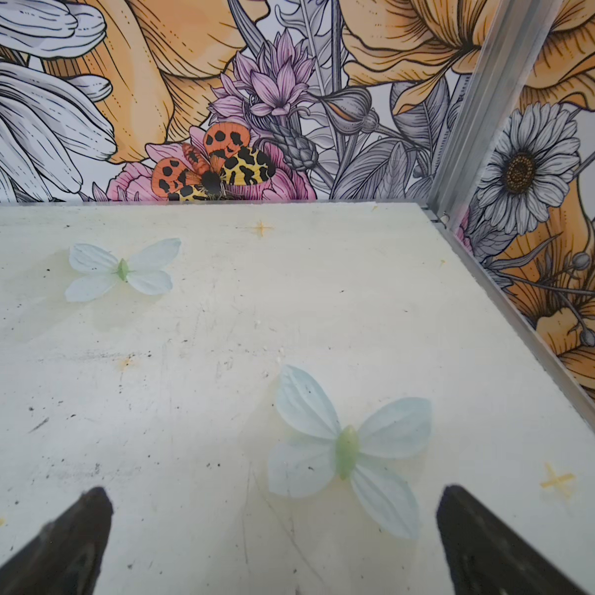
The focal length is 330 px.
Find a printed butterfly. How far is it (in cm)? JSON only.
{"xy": [226, 164], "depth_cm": 40.6}
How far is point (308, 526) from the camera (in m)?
0.17
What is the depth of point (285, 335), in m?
0.26
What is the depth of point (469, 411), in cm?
22.1
